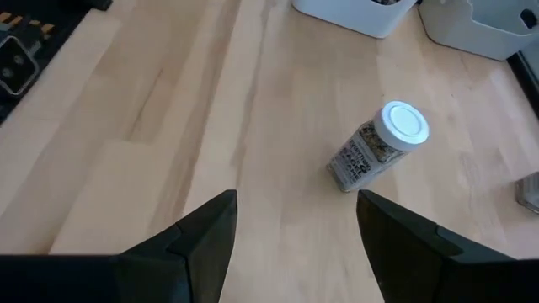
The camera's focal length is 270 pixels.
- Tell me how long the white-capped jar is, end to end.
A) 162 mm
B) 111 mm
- B)
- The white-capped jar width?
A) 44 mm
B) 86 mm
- A)
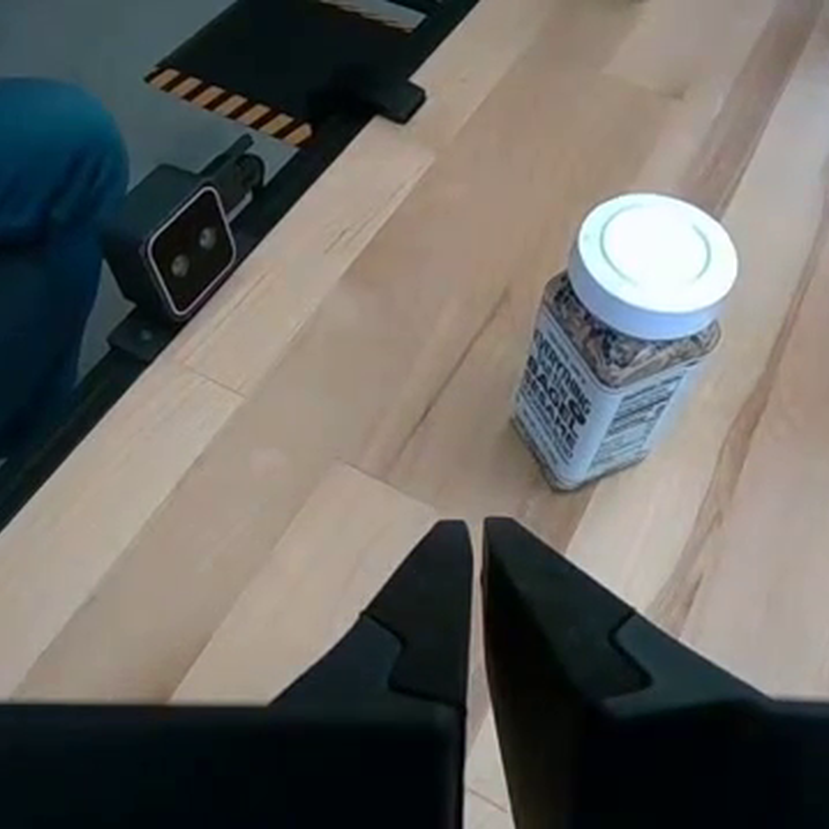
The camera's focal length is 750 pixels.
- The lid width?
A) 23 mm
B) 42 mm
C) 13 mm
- B)
